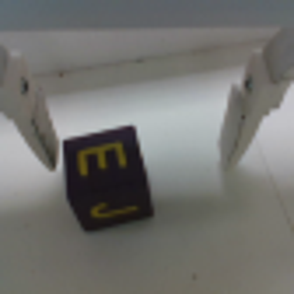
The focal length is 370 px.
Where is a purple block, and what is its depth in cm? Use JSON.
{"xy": [110, 180], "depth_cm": 15.0}
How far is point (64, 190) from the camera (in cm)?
18.8
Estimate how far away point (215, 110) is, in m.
0.210
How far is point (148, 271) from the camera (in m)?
0.161
